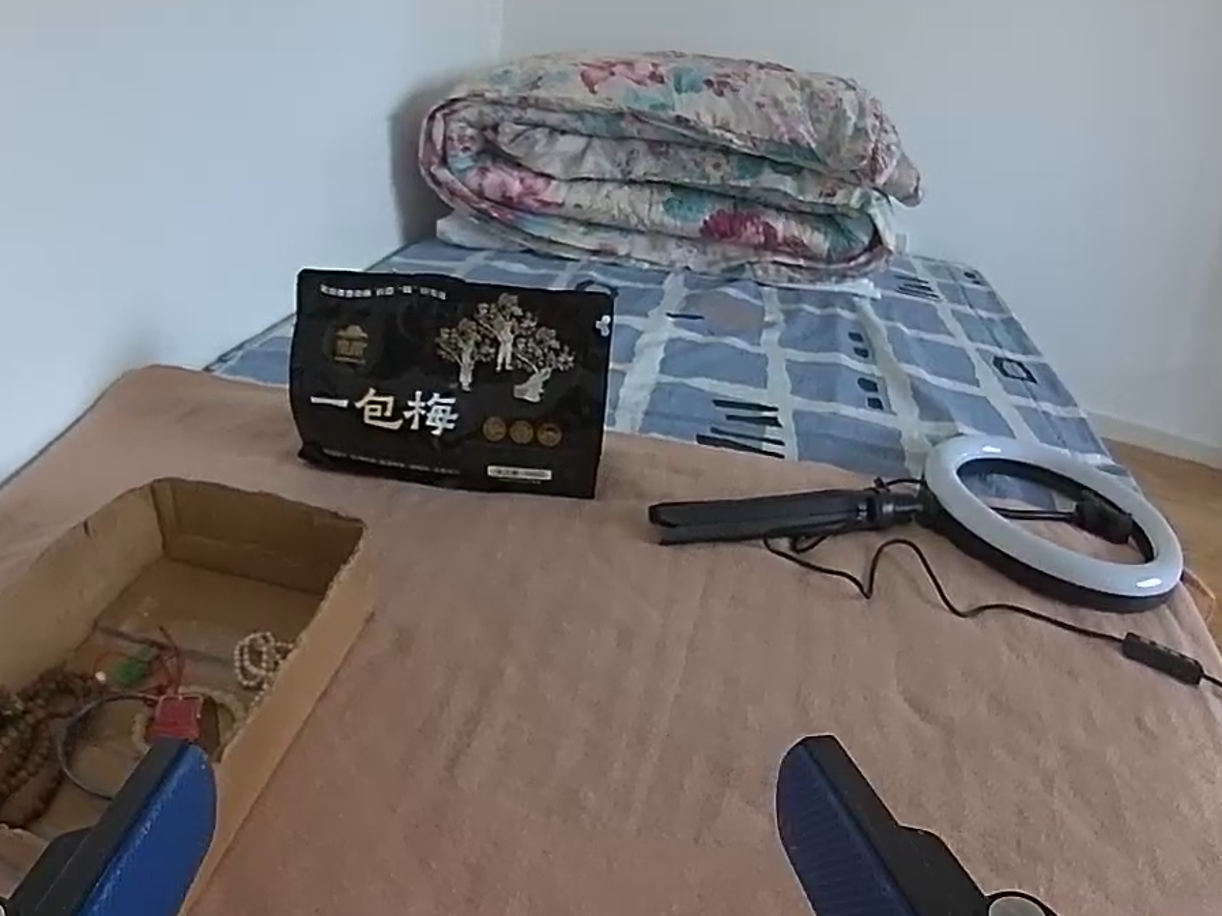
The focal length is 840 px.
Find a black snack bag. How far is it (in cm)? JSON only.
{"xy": [418, 373], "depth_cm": 59.7}
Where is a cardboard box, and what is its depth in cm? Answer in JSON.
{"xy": [199, 564], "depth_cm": 52.2}
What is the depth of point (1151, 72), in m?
1.089
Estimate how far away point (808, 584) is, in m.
0.530
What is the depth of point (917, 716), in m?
0.424
